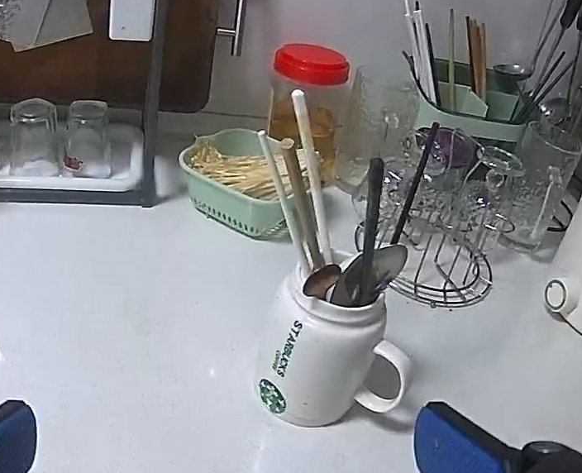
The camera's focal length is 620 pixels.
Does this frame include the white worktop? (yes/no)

Yes

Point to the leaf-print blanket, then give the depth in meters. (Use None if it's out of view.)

None

